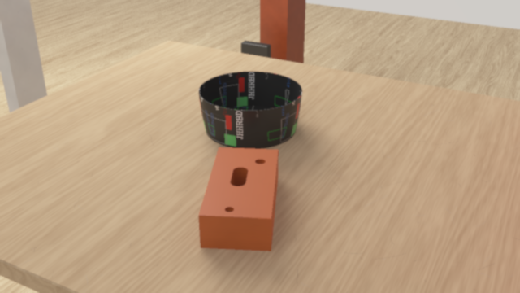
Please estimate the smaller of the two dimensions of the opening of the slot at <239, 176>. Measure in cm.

2.2 centimeters.

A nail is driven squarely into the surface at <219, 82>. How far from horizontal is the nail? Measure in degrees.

4 degrees.

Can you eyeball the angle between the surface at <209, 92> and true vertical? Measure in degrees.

6 degrees.

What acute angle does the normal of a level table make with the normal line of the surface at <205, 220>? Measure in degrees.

90 degrees.

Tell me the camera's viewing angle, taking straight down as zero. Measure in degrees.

62 degrees.

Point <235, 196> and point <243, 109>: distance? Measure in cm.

38.8 centimeters.

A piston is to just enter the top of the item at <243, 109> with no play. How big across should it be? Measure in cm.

18.7 centimeters.

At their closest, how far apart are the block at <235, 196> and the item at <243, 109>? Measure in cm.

8.6 centimeters.

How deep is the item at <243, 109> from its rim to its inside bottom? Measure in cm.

7.0 centimeters.

